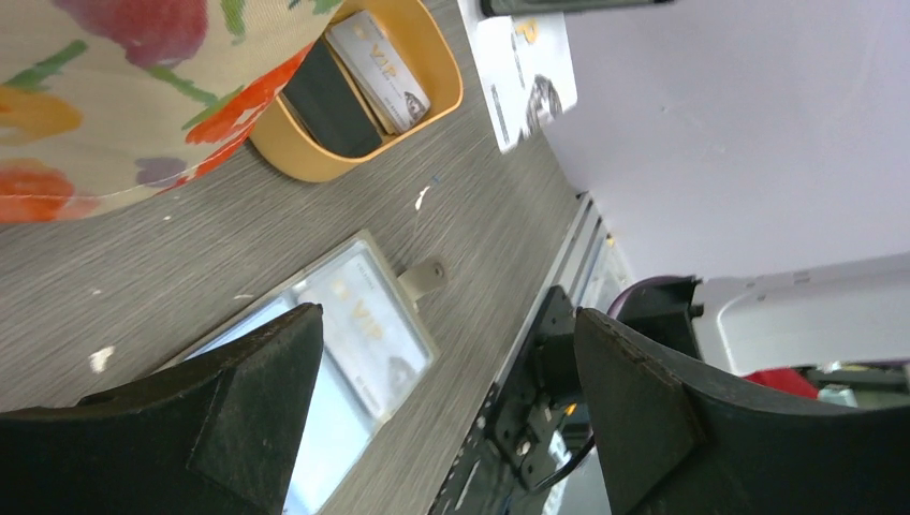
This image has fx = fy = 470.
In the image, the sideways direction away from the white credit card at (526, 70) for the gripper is left.
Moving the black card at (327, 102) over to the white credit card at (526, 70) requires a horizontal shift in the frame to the right.
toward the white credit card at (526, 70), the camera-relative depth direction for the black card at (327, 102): closer
